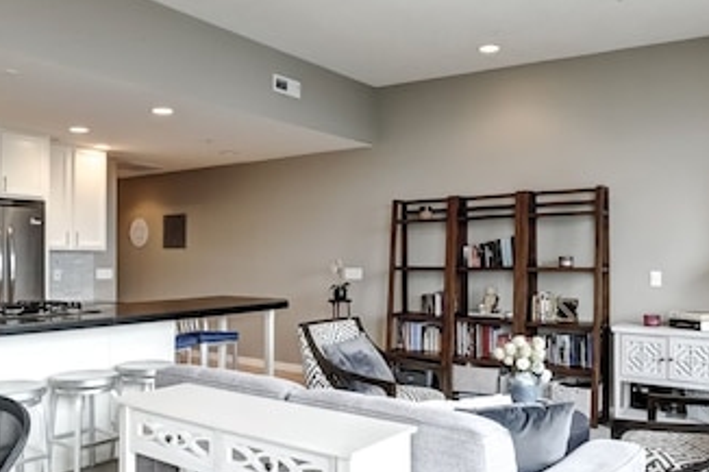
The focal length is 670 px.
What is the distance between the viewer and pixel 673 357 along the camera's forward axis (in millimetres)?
4992

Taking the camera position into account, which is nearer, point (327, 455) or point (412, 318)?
point (327, 455)

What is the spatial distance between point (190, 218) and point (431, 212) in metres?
3.29

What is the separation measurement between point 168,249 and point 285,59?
12.3 ft

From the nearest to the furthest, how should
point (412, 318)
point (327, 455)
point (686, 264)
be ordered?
point (327, 455) → point (686, 264) → point (412, 318)

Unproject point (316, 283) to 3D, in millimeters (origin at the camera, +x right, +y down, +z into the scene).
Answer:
(-422, 512, 7065)

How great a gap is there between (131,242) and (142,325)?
500cm

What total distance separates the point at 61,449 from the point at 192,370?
163 centimetres

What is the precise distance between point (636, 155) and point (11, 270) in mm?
5164

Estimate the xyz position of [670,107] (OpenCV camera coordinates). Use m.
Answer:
(2.41, -0.98, 5.40)

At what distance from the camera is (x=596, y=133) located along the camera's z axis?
5690mm

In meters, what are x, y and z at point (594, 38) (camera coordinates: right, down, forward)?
(1.79, -1.48, 5.25)

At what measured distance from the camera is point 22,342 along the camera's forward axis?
11.7 ft

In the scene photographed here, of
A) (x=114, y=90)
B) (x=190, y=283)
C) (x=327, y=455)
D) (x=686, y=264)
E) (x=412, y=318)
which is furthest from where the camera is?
(x=190, y=283)

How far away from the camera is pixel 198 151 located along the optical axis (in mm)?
6705

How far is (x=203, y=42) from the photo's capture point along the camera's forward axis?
4.69m

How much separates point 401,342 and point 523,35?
287 cm

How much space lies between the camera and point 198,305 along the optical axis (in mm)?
4546

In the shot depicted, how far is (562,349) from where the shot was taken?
5.62 m

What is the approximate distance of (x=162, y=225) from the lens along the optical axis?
850 cm

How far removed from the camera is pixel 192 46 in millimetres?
4597

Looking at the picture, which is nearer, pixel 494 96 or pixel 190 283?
pixel 494 96

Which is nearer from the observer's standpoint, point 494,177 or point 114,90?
point 114,90
